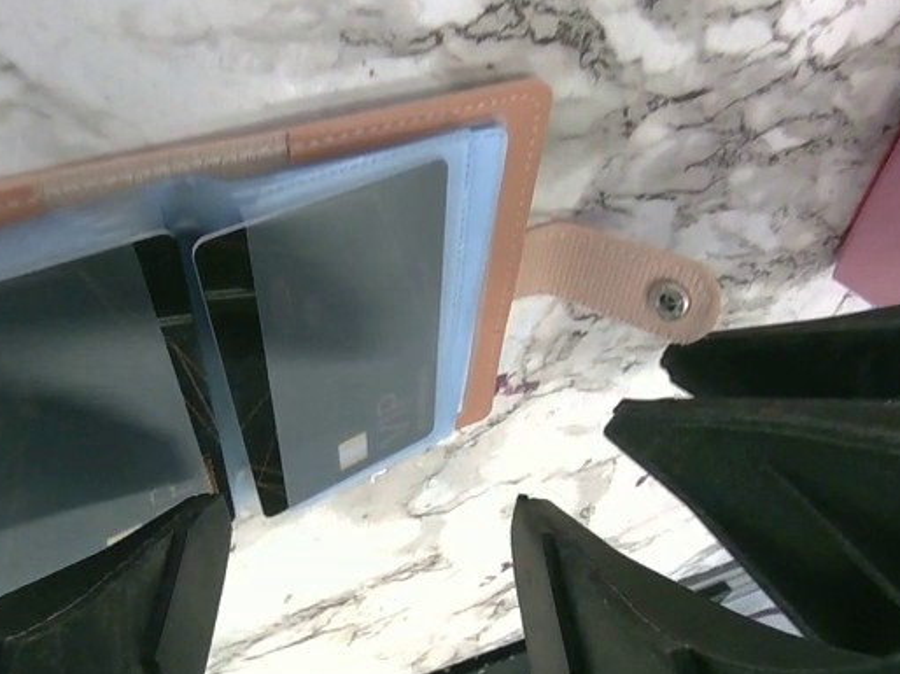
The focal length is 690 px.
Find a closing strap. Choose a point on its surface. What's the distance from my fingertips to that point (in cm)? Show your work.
Where the fingertips would meet: pixel (368, 512), depth ≈ 14.9 cm
Closing strap: pixel (613, 286), depth ≈ 17.6 cm
Forward = object depth - fingertip depth = 17.6 - 14.9 = 2.7 cm
Right of the fingertips ≈ 6.2 cm
Down from the fingertips ≈ -5.4 cm
Straight-line distance = √(forward² + right² + down²) = √(2.7² + 6.2² + (-5.4)²) = 8.7 cm
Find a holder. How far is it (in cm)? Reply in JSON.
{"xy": [526, 154], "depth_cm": 15.0}
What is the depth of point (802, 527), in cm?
15.2
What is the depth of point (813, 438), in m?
0.142
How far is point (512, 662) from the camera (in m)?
0.452
